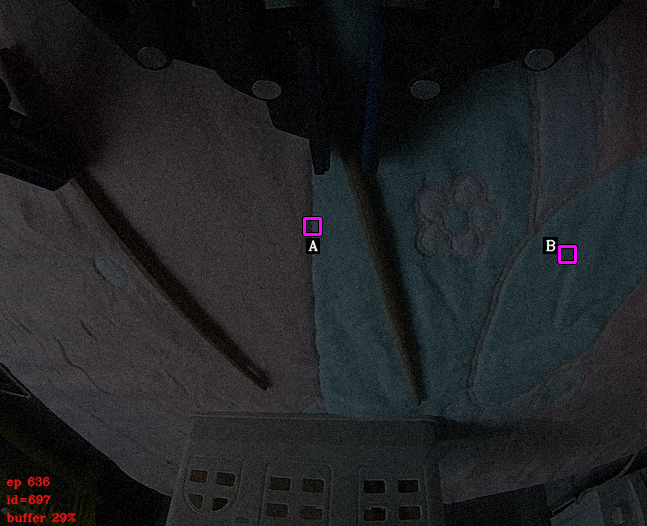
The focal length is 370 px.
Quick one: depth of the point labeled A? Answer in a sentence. That's 150 mm.
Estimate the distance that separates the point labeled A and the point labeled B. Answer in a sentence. The distance is about 118 mm.
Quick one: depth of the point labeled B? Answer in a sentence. I'd say 147 mm.
